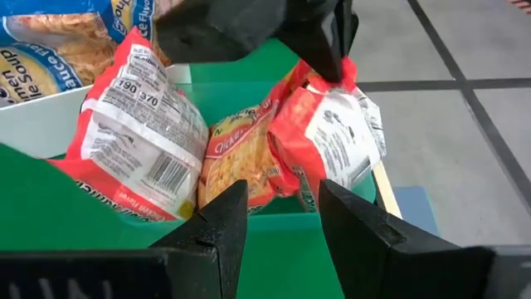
Question: Move the jaws to point at the red-and-white packet located at <333, 132>: how far each way? I need it in cm. Number only. Use signs: + is right and up.
Answer: [+2.7, +1.1]

Question: Along the approach vector, what's the offset from the TCP to the red-and-white packet located at <333, 132>? I need it in cm. Number only.
Answer: 4.7

